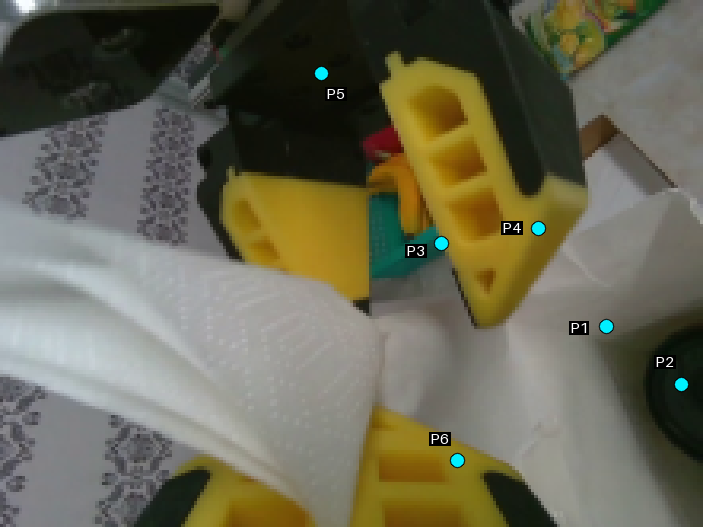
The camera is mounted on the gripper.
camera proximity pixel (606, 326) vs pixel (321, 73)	pixel (321, 73)
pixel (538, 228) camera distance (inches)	3.3
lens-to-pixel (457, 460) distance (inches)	2.7
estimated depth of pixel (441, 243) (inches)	23.2
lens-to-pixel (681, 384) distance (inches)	10.8
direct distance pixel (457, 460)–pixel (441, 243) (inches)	21.2
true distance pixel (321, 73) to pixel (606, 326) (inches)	10.9
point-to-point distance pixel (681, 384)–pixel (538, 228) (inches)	10.8
